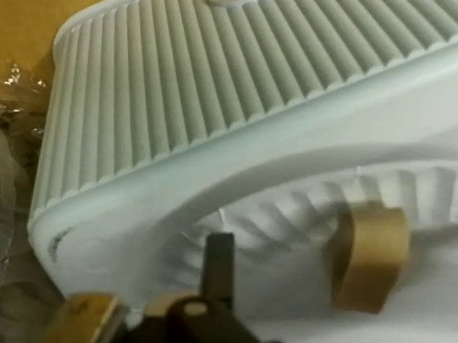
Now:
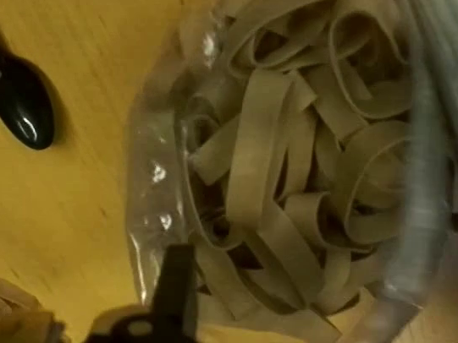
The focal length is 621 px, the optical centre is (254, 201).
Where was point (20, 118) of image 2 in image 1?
out of view
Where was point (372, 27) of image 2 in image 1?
out of view
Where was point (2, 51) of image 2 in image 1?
out of view
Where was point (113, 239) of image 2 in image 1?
out of view
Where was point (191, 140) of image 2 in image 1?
out of view
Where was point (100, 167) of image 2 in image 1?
out of view
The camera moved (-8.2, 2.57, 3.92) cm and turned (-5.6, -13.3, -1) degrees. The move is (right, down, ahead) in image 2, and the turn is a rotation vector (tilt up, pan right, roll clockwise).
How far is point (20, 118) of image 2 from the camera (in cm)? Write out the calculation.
Same point in image 1: out of view, so can't triangulate
Depth by eye ≈ 37.0 cm
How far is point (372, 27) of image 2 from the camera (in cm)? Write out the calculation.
Same point in image 1: out of view, so can't triangulate
Depth by eye ≈ 19.6 cm
